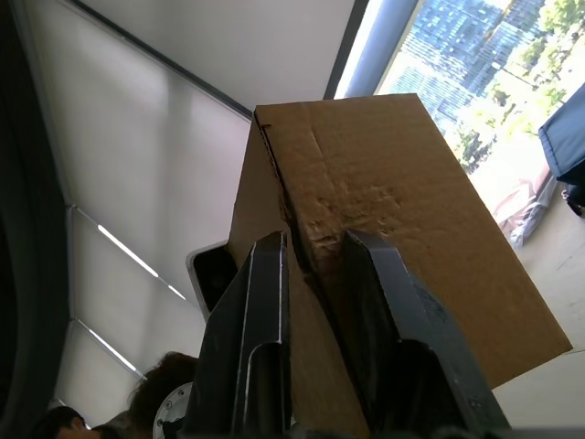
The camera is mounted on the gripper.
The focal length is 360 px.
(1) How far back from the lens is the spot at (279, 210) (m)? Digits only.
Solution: 0.111
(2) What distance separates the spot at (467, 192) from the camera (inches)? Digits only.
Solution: 4.9
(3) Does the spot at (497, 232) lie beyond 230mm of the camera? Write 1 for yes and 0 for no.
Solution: 0
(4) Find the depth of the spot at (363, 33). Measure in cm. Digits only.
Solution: 85.5
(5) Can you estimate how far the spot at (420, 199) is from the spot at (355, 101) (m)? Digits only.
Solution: 0.043
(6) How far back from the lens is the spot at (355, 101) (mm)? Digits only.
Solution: 129
